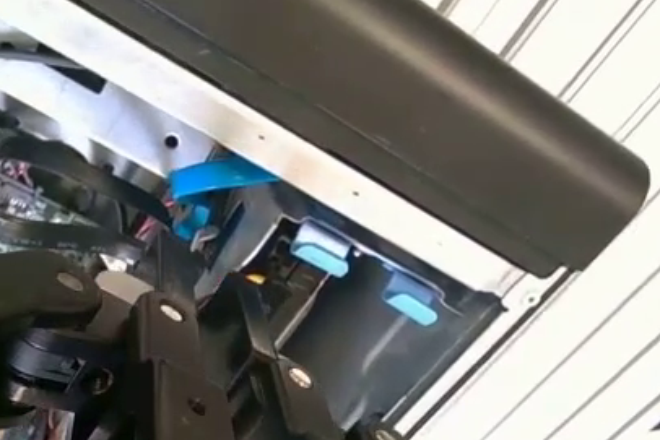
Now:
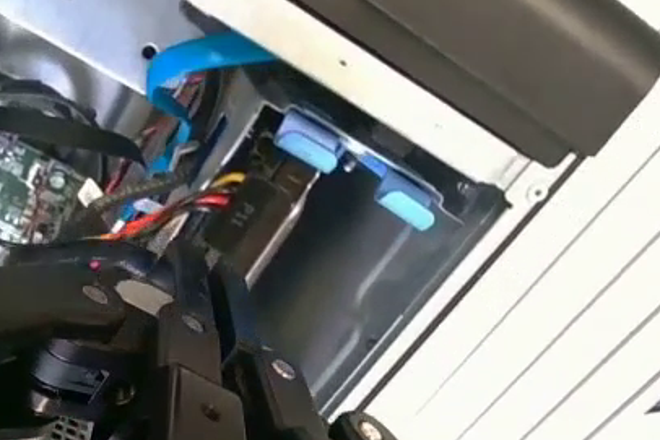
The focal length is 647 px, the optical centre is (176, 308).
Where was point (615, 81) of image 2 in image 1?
[605, 207]
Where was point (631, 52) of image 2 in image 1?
[619, 180]
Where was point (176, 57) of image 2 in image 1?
[198, 174]
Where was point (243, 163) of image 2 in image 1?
[262, 265]
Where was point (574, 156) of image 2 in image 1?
[565, 269]
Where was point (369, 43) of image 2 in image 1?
[379, 176]
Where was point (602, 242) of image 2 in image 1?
[597, 285]
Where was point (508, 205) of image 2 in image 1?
[504, 309]
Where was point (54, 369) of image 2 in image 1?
moved
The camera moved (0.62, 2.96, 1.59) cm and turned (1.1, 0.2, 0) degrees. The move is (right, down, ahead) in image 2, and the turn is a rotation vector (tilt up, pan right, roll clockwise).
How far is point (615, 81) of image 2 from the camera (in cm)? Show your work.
Same point in image 1: (605, 207)
Lens distortion: small
Corrected for the turn = (605, 207) rotated by (-1.1, -0.2, 0) degrees = (601, 220)
Disparity in y = 220 - 81 = 139 px
Pixels from centre = 220 - 308 = -88 px
Depth = (focal length × move down - pixels from centre × move ahead) / disparity = (647 × 2.96 - (-88) × 1.59) / 139 = (1915.12 - (-139.92)) / 139 = 2055.04 / 139 = 14.8 cm
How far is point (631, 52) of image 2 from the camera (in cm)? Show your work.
Same point in image 1: (619, 180)
Lens distortion: too large to triangulate
Depth by eye ≈ 14.4 cm
